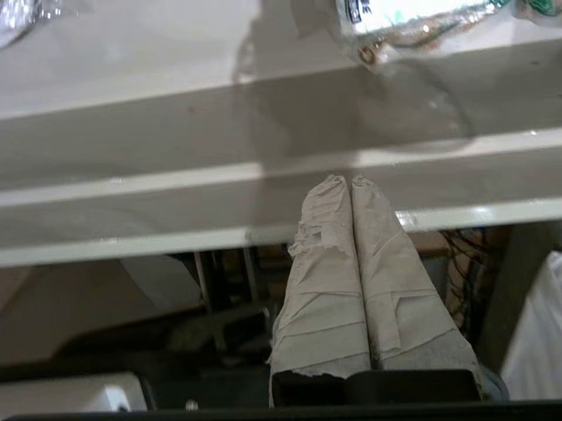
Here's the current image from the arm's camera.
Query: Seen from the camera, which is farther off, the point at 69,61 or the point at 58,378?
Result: The point at 69,61
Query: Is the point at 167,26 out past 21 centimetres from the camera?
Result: Yes
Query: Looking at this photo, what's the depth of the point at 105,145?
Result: 37.2 centimetres
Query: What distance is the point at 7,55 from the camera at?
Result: 42.5 centimetres
